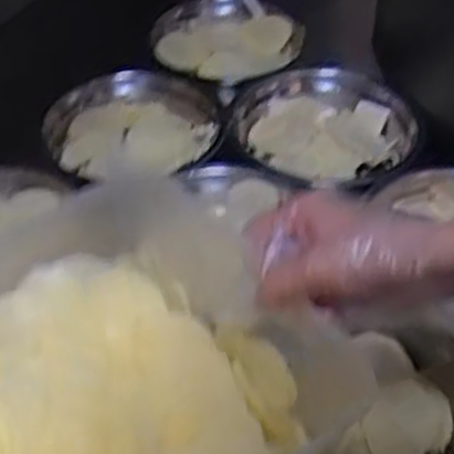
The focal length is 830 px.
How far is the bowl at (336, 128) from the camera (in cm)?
84.8
